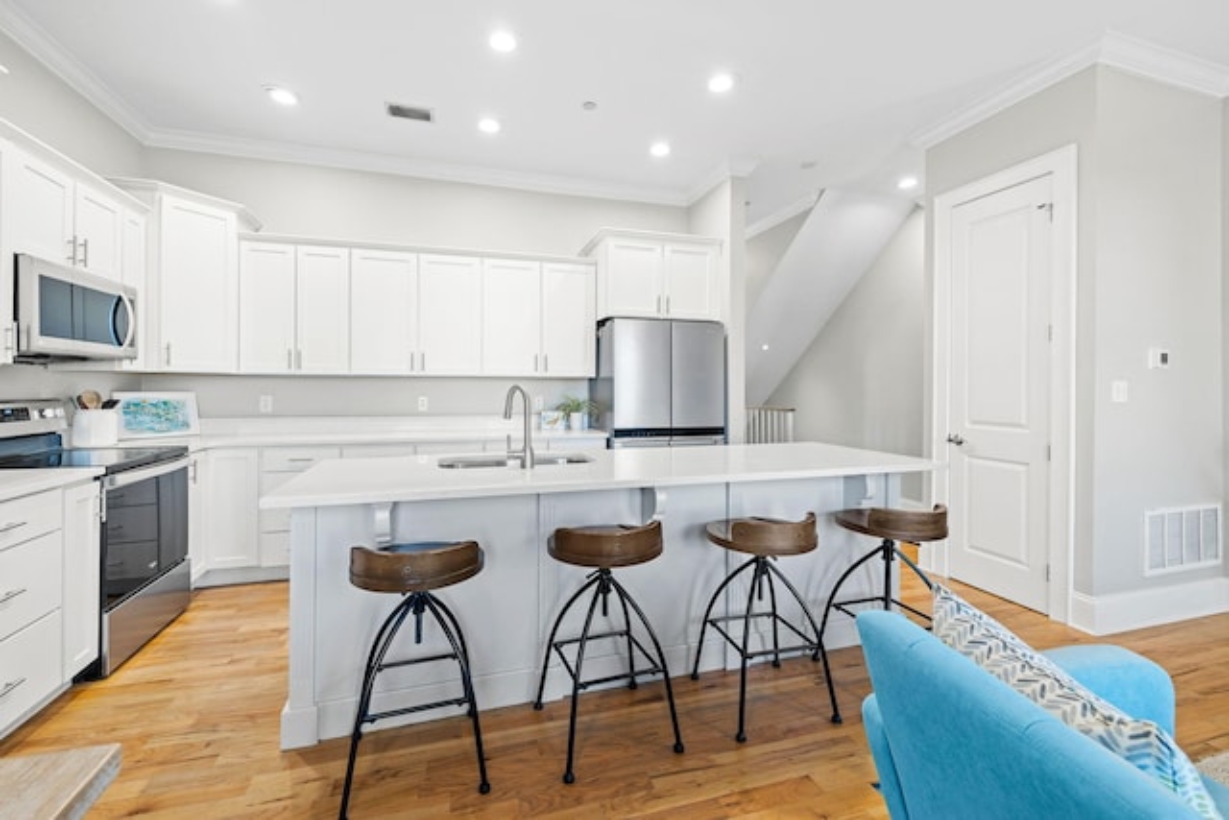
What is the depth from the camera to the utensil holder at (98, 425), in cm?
316.2
